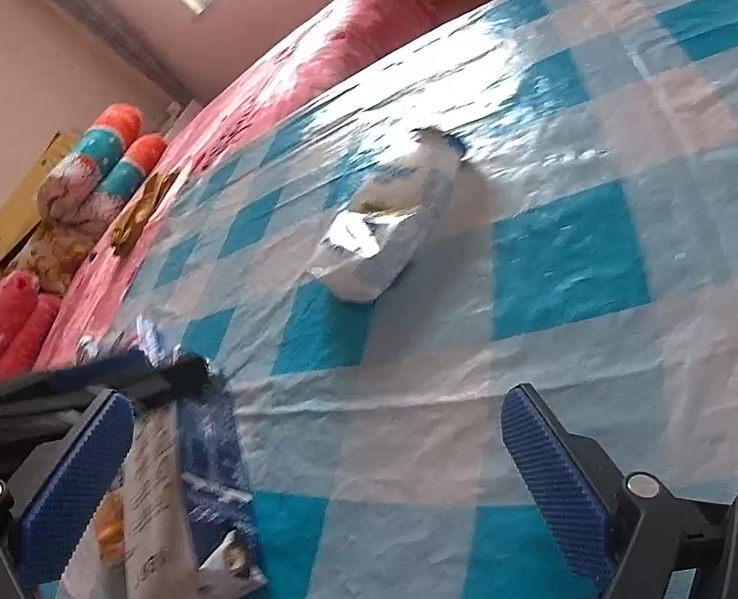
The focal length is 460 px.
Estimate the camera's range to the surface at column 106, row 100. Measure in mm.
around 2585 millimeters

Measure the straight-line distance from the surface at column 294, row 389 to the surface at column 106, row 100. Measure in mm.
around 3292 millimeters

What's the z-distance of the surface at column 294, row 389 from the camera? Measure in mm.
around 202 millimeters

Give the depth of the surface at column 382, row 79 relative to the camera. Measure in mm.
around 342 millimeters

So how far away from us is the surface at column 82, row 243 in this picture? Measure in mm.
around 1894 millimeters

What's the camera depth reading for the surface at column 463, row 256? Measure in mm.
around 184 millimeters

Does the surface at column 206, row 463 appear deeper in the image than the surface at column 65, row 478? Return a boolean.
true

